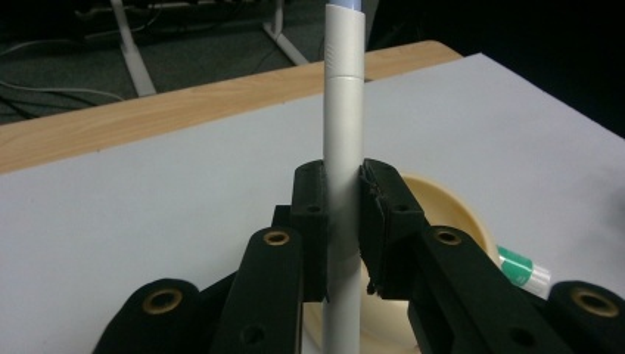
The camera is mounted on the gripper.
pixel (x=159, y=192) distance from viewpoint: 0.277 m
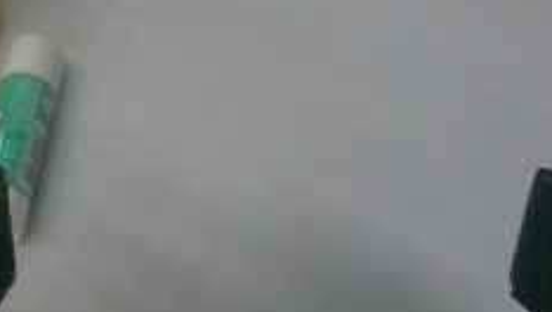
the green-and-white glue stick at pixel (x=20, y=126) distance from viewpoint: 0.194 m
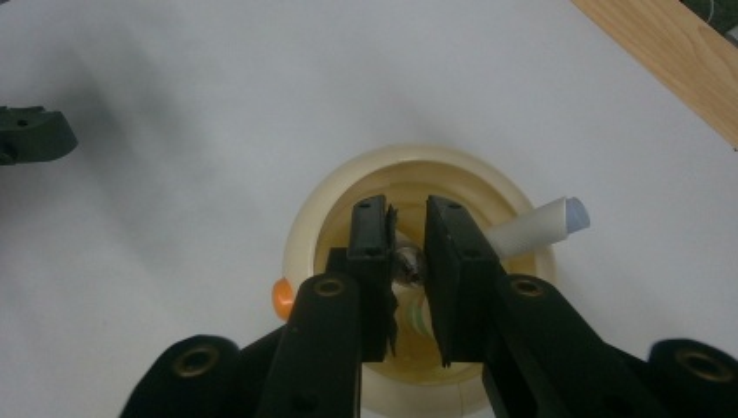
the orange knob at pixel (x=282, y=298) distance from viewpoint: 0.132 m
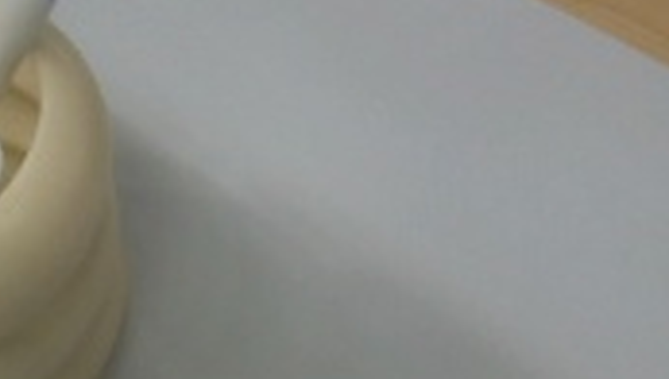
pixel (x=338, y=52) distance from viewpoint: 0.322 m
